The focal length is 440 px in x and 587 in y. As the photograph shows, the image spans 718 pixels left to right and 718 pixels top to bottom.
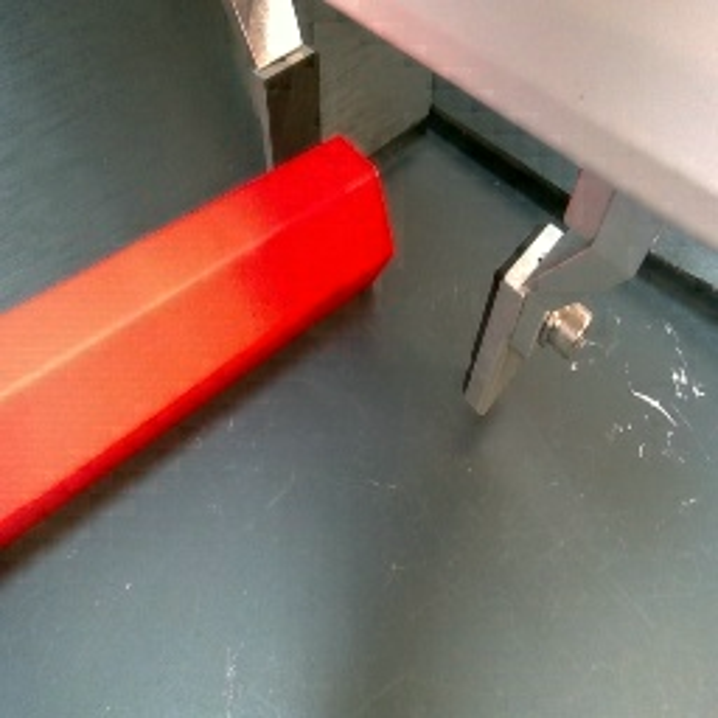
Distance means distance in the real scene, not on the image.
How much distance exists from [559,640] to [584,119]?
9.1cm

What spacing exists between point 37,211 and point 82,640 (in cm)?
9.4

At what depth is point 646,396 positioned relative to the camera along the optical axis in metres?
0.142

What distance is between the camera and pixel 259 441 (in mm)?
134

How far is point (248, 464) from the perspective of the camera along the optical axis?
0.427 feet

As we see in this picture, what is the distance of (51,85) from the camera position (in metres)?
0.133

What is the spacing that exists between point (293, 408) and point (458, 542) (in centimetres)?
5.8

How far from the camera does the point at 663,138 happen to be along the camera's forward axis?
5.6cm

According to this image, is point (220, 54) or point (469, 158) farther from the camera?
point (469, 158)

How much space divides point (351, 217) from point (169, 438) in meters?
0.076

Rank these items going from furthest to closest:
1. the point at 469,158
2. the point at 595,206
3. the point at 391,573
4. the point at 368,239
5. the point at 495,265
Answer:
1. the point at 469,158
2. the point at 495,265
3. the point at 368,239
4. the point at 391,573
5. the point at 595,206

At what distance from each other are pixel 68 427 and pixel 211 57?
10.7 centimetres

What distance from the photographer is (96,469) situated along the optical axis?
12.1 cm

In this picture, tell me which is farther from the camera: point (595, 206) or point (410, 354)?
point (410, 354)

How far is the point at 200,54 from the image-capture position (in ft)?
0.506

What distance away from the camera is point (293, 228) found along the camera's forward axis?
5.07 inches

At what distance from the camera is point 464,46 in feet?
0.233

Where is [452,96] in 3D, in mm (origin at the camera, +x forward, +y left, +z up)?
(207, -49, 94)

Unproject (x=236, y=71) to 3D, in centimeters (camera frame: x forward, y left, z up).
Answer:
(16.1, 4.2, 8.0)

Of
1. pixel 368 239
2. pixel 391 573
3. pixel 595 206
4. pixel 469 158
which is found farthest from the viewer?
pixel 469 158

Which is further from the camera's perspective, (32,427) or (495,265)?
(495,265)

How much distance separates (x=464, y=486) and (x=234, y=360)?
7.3 centimetres

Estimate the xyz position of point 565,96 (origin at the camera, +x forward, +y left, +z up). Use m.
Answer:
(0.063, -0.031, 0.029)
